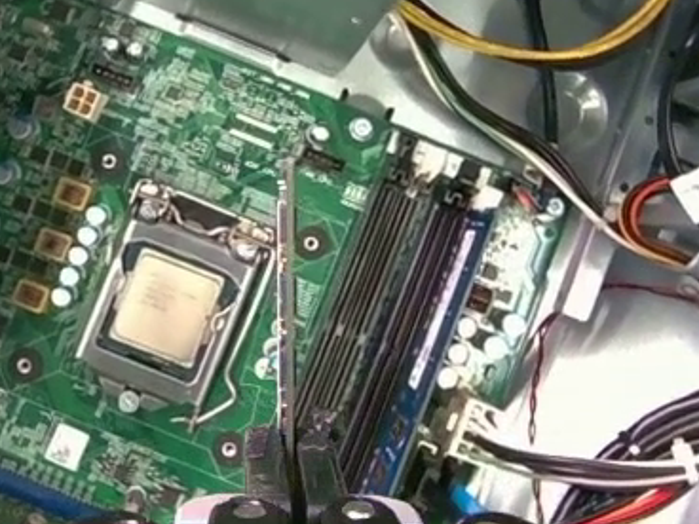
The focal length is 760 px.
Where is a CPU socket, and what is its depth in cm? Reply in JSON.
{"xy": [192, 262], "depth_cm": 25.3}
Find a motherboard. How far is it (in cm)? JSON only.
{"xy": [27, 344], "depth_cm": 25.6}
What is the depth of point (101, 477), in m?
0.25
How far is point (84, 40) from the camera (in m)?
0.26
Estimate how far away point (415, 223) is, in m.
0.26
